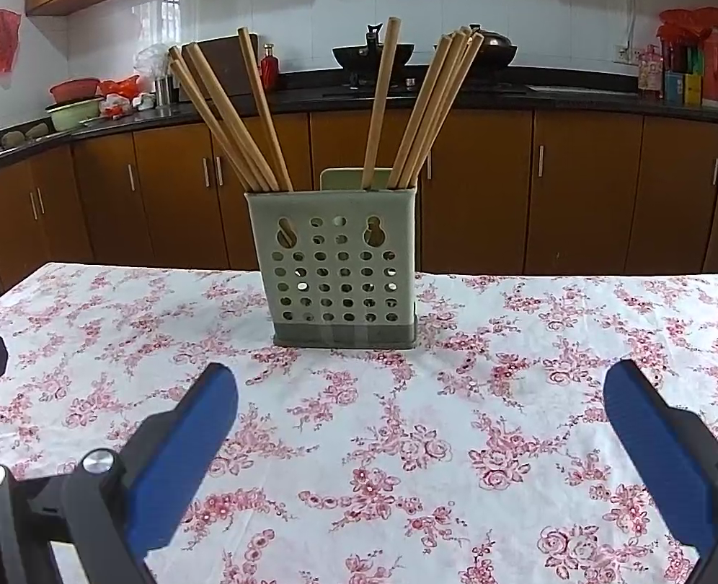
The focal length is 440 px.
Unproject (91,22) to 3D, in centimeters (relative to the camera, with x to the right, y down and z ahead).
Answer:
(-160.7, -144.0, 183.6)

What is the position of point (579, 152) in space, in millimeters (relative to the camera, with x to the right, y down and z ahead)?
(731, -459, 1296)

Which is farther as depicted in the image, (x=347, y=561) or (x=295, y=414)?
(x=295, y=414)

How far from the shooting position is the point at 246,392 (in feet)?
1.108

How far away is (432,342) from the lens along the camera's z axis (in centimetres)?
38.4

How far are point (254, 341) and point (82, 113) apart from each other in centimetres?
211.2

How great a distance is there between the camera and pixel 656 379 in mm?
298

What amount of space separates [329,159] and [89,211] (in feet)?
3.795

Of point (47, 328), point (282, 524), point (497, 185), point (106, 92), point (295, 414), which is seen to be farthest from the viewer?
point (106, 92)

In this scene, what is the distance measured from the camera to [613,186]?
4.353 ft

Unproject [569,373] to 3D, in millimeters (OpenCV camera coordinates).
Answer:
(167, 69, 324)

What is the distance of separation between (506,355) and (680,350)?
168 mm

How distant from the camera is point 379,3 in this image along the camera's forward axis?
5.361 ft

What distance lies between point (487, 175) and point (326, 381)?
1225 millimetres

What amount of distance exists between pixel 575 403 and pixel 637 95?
5.791 feet

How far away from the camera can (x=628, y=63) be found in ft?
5.063

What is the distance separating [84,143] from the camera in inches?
61.11

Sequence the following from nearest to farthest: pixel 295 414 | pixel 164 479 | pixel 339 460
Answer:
pixel 164 479
pixel 339 460
pixel 295 414

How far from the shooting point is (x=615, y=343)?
0.349m

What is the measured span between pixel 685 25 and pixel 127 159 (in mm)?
2427

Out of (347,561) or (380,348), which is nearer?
(347,561)

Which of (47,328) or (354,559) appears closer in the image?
(354,559)

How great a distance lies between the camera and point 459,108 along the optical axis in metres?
1.301
